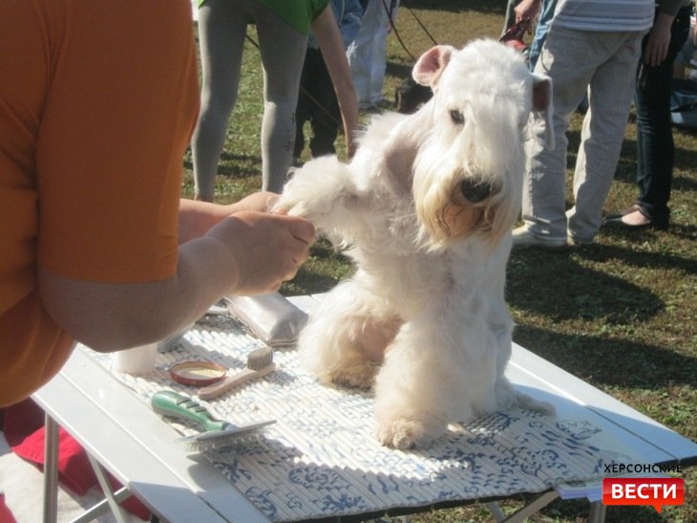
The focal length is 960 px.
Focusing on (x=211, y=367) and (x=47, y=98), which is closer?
(x=47, y=98)

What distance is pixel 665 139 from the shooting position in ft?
19.2

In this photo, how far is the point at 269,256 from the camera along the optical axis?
4.47 ft

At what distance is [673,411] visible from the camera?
3.73 m

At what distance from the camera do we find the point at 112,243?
100cm

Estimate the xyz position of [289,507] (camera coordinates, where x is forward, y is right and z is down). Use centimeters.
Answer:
(186, -11, 47)

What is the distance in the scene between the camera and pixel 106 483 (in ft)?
7.29

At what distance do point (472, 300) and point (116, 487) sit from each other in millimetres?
1206

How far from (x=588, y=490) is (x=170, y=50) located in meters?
1.46

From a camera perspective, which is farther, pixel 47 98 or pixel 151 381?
pixel 151 381

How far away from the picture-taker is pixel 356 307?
2.58 m

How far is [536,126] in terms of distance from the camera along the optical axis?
2.86 m

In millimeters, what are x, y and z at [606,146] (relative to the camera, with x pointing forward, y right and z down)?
(5348, 1438, -638)

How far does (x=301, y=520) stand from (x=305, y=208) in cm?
82

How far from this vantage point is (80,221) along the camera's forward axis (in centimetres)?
98

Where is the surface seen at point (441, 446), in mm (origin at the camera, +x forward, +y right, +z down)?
(2248, 218, 431)

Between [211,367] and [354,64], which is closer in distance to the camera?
[211,367]

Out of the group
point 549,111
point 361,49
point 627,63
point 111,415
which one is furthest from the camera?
point 361,49

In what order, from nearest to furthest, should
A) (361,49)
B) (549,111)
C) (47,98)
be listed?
(47,98) < (549,111) < (361,49)

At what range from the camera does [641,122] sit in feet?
19.4

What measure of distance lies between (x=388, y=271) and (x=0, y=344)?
56.5 inches

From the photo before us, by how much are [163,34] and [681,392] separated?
11.1 feet

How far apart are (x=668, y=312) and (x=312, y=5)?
7.54 ft
